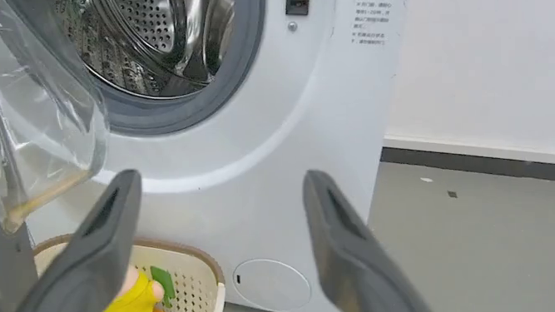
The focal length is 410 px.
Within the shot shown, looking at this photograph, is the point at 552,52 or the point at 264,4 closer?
the point at 264,4

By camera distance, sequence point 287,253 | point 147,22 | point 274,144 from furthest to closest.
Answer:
point 147,22 > point 287,253 > point 274,144

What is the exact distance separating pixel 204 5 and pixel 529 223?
2.557 ft

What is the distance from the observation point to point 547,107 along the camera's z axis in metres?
0.92

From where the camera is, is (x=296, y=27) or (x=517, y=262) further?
(x=517, y=262)

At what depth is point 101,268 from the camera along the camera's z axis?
0.08m

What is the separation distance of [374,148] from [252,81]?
150 millimetres

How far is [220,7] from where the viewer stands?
77.2 centimetres

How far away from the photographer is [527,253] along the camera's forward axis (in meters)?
0.81

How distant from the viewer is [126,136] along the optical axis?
0.52 meters

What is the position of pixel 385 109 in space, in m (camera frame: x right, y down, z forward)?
(0.105, -0.046, 0.426)

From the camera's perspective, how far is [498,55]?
885mm

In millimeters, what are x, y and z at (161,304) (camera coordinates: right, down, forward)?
(-172, 221, 581)

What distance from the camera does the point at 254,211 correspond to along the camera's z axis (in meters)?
0.53

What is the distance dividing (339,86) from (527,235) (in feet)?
2.10

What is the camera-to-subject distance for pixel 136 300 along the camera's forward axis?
52.6 centimetres

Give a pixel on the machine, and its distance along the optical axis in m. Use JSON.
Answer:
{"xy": [324, 114], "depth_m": 0.440}

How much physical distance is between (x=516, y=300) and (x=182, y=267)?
0.55 metres
